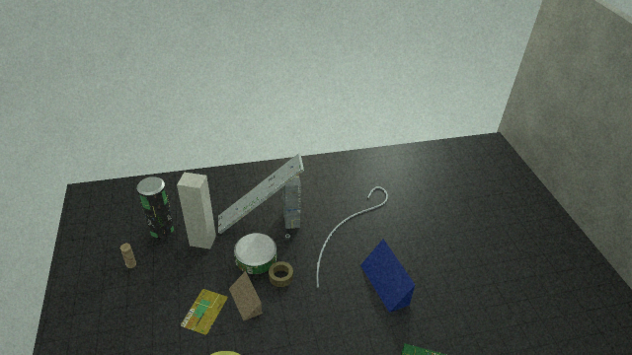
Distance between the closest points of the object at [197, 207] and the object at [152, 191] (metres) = 0.047 metres
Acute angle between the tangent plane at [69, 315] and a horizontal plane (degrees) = 0 deg
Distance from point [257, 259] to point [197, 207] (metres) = 0.155 metres
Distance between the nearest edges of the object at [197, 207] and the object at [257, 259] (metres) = 0.057 metres
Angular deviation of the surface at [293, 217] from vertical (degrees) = 0 deg
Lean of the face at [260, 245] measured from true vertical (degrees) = 90 deg
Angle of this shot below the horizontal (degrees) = 42 deg
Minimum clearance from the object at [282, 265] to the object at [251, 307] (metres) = 0.042 metres
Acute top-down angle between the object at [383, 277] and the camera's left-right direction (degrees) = 67 deg
